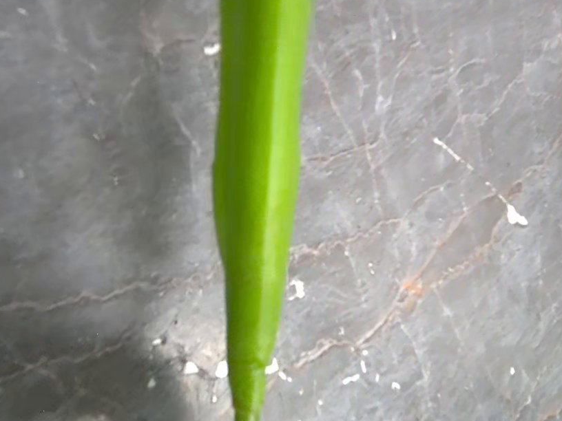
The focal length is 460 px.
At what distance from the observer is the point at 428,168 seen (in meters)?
0.153

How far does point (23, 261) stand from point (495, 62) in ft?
0.534

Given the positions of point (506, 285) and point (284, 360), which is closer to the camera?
point (284, 360)

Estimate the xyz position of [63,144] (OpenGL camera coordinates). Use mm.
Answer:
(-42, 12, -85)

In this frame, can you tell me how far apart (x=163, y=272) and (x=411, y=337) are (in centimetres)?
9.2

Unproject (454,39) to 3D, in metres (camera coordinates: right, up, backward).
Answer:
(0.056, 0.052, -0.156)

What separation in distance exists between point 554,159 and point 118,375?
0.190 metres

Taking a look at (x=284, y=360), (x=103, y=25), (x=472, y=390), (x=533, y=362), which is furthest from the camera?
(x=533, y=362)

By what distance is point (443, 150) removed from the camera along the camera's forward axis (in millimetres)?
157

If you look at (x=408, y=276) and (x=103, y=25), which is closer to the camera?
(x=103, y=25)

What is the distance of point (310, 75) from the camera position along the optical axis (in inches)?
4.75

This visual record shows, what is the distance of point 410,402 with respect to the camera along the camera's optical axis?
0.158m

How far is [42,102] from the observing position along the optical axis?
82mm

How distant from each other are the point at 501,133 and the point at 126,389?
15.2 cm

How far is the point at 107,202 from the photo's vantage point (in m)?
0.091

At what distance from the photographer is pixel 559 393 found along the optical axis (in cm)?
22.5

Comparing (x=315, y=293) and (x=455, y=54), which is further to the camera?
(x=455, y=54)

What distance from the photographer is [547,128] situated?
19.8 cm

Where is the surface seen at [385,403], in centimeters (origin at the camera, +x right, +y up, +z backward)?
(3.2, -5.7, -15.0)

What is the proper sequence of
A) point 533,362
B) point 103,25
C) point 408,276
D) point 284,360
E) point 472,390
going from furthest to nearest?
point 533,362 > point 472,390 > point 408,276 > point 284,360 > point 103,25

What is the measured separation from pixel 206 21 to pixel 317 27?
33 mm

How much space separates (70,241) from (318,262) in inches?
2.58

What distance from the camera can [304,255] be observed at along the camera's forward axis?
0.125m
